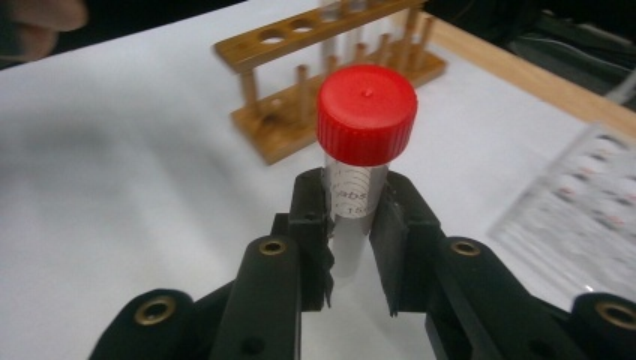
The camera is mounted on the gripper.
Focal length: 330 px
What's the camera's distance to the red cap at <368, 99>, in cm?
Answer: 5.6
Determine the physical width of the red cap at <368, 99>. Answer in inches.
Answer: 0.6
